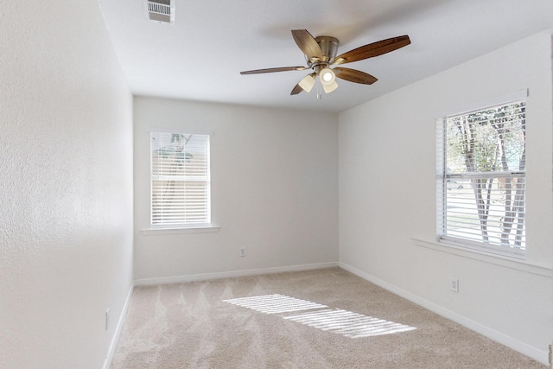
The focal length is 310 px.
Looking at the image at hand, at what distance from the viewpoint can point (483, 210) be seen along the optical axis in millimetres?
2777

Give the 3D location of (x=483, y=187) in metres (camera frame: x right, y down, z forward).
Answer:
(1.85, 0.02, 2.77)

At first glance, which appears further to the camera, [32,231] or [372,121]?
[372,121]

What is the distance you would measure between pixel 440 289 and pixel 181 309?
8.65ft

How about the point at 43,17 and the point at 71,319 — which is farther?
the point at 71,319

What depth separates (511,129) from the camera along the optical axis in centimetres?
254

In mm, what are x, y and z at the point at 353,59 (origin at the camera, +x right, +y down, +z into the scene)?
(557, -902, 2230)

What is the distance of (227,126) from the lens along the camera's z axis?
14.2 ft

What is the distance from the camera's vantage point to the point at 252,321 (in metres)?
2.93

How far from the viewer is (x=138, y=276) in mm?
3969

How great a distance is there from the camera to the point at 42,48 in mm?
1113

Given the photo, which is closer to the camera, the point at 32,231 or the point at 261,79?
the point at 32,231

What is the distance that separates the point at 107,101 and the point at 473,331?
11.7ft

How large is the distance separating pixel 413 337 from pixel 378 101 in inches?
108

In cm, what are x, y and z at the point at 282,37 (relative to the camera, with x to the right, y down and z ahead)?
(4, -112, 237)

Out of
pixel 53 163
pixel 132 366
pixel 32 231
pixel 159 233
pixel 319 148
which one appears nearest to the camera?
pixel 32 231

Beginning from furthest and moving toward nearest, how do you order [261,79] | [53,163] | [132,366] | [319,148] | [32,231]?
1. [319,148]
2. [261,79]
3. [132,366]
4. [53,163]
5. [32,231]

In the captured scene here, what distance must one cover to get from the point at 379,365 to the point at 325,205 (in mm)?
2802

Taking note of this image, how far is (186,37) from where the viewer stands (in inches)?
92.4

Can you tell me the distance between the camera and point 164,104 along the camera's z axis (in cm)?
407

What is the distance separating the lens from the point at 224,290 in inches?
149

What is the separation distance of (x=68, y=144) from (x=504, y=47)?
10.3 feet

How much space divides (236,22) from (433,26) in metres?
1.40
